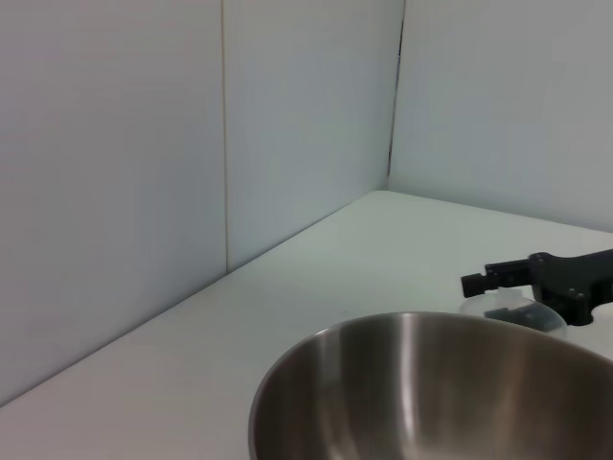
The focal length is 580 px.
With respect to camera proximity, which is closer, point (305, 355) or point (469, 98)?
point (305, 355)

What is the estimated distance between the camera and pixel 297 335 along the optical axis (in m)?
0.512

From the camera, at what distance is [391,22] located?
0.813 m

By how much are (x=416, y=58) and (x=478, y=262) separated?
0.339 metres

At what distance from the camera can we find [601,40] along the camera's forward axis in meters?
0.713

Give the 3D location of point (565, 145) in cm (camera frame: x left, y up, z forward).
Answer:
(-34.7, 11.4, 77.2)

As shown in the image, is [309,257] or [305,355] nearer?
[305,355]

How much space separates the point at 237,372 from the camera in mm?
461

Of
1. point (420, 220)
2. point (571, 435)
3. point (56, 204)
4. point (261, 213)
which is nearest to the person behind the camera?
point (571, 435)

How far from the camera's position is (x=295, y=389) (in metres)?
0.334

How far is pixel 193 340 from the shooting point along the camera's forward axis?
0.501 meters

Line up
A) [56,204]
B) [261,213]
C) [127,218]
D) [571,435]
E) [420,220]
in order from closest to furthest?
[571,435] < [56,204] < [127,218] < [261,213] < [420,220]

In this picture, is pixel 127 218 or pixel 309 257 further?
pixel 309 257

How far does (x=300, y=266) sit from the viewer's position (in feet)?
2.105

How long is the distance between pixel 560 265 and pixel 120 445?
350 millimetres

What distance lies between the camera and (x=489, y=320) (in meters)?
0.369

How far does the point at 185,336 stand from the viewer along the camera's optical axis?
19.90 inches

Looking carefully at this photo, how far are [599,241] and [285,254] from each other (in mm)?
390

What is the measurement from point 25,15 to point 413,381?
33.9 cm

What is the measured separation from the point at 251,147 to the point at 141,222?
0.533ft

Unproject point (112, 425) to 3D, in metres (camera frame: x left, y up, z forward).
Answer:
(0.128, -0.131, 0.402)

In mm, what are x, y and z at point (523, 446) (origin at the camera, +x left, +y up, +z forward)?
(-136, -130, 358)

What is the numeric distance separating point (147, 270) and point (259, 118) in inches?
7.98
